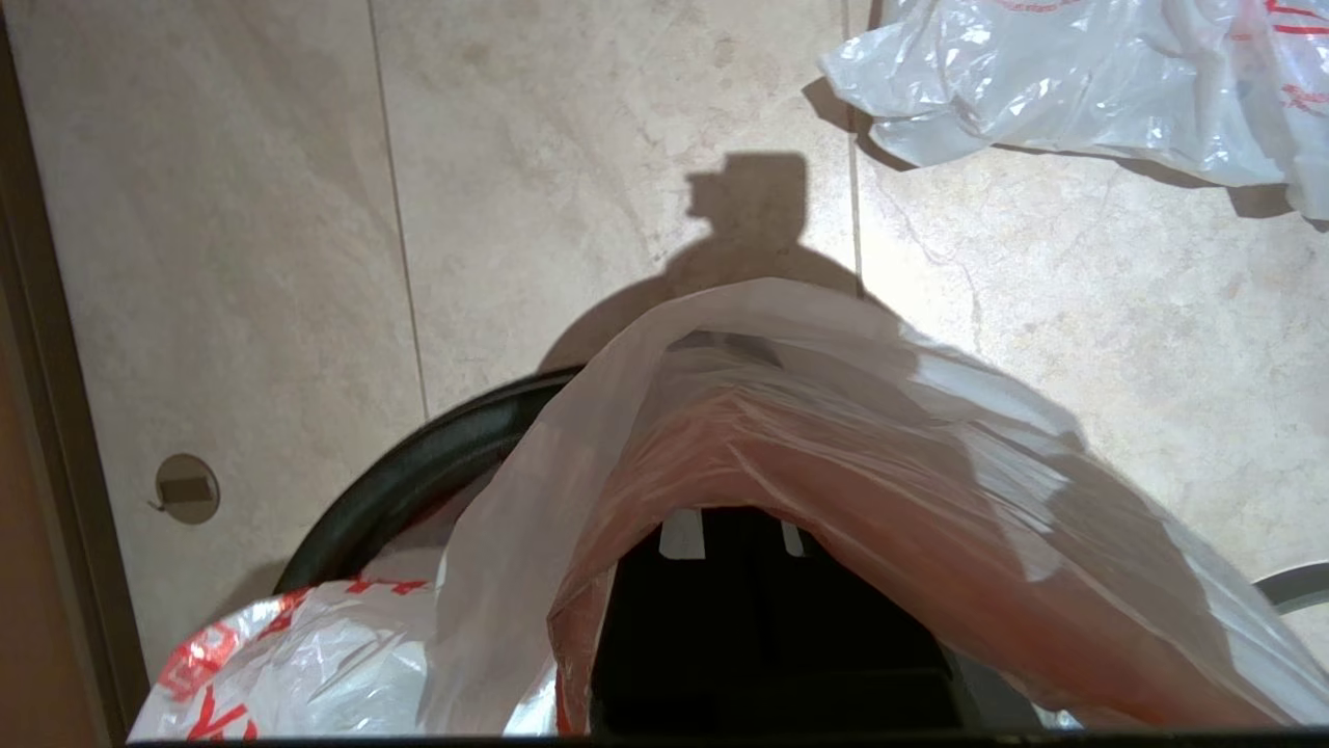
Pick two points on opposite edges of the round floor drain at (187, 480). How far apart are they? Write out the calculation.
Actual size: about 5.7 cm
Edge pixels: (187, 454), (187, 523)
Apparent size = 523 - 454 = 69 px
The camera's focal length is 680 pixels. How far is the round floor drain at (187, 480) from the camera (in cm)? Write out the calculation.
Distance from the camera = focal length * actual size / apparent size = 680 * 5.7 / 69 = 56.2 cm
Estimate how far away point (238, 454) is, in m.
0.521
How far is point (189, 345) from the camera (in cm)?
51.3
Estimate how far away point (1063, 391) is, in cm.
39.2
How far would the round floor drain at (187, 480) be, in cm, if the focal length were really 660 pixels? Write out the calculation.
Distance from the camera = focal length * actual size / apparent size = 660 * 5.7 / 69 = 54.5 cm
